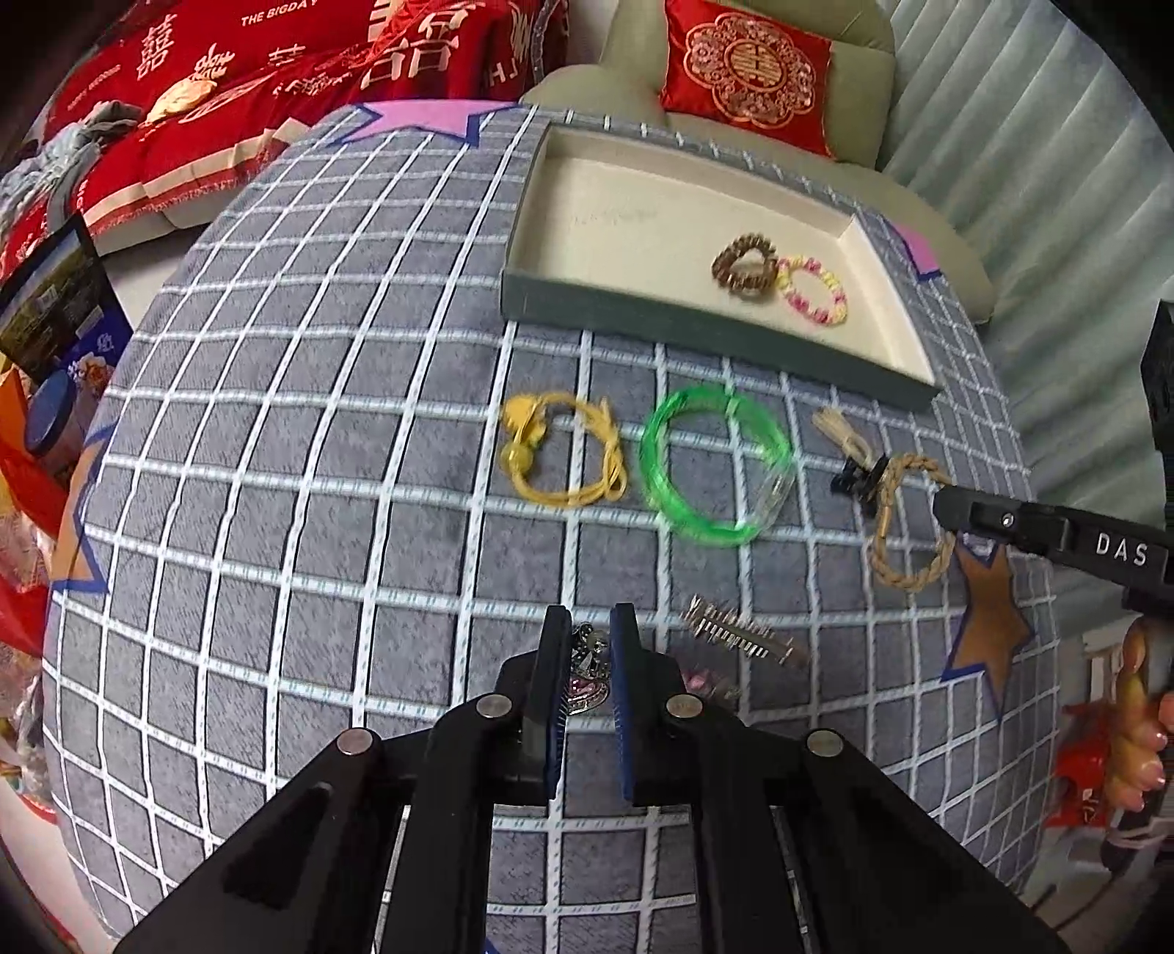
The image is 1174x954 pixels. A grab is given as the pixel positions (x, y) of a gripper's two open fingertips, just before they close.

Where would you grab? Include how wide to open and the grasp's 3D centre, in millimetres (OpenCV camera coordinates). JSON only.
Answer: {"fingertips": [[726, 242], [780, 313]], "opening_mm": 71, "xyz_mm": [109, -154, 267]}

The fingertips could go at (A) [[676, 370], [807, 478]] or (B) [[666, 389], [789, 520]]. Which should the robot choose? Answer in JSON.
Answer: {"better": "B", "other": "slips"}

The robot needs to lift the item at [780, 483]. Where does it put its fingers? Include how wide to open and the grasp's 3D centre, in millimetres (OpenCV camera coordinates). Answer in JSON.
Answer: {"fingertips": [[650, 399], [779, 534]], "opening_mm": 90, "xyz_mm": [58, -17, 208]}

